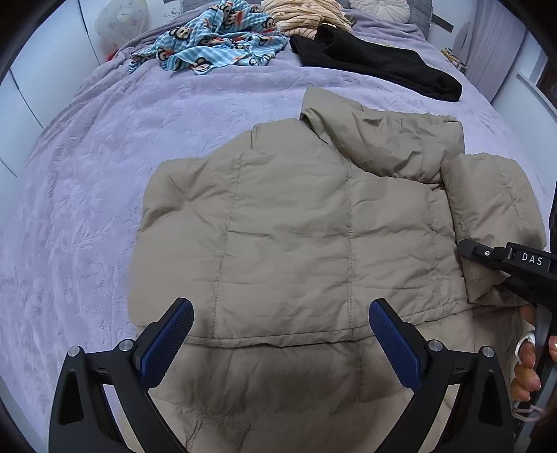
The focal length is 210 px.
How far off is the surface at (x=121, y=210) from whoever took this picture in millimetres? 210
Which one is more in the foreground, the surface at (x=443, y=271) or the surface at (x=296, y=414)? surface at (x=296, y=414)
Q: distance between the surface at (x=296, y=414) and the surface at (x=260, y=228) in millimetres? 150
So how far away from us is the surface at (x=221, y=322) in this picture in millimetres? 141
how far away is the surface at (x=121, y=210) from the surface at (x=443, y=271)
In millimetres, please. 365
